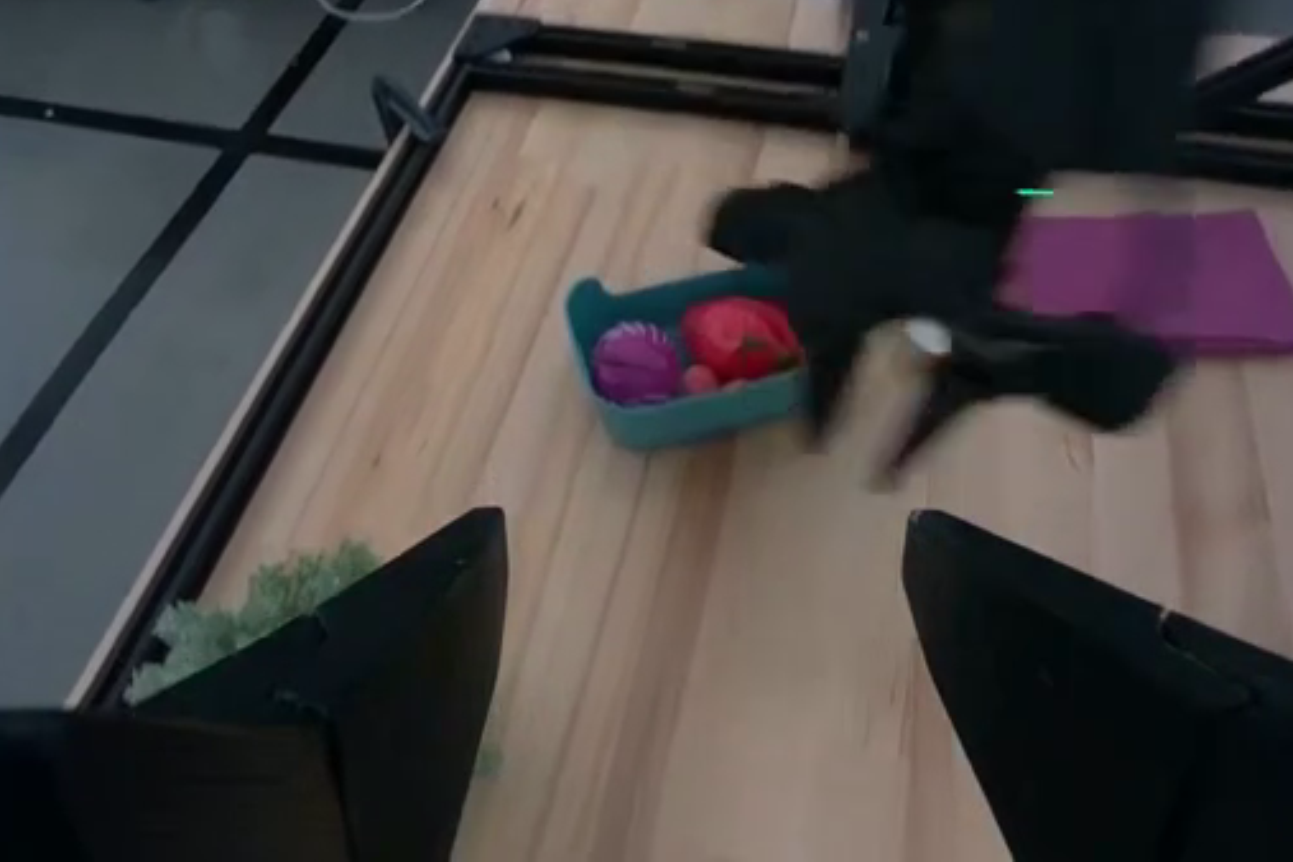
the purple striped ball at x=633, y=358 observed depth ... 0.47 m
the larger red fruit at x=740, y=337 z-depth ... 0.48 m
the purple striped ball at x=633, y=358 - width ... 0.05 m
the teal tupperware at x=689, y=404 camera distance ... 0.45 m
